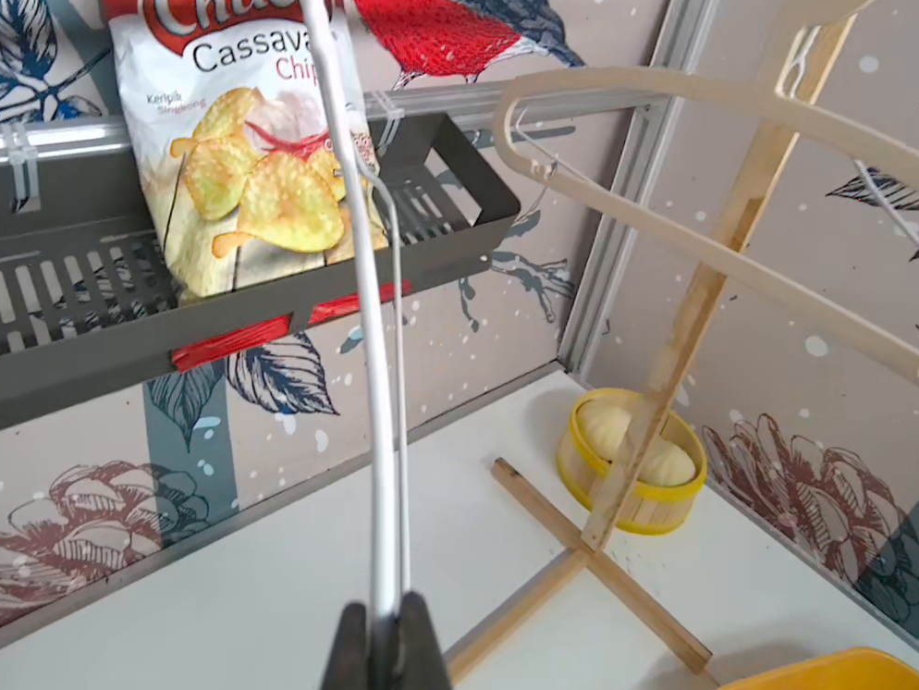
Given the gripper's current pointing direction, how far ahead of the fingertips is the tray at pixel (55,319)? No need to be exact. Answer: 25 centimeters.
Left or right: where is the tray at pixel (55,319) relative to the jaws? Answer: Left.
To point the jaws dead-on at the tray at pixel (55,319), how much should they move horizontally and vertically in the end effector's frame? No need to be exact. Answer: 18 centimeters left, 10 centimeters down.
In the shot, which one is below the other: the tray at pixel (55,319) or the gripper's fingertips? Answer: The gripper's fingertips.
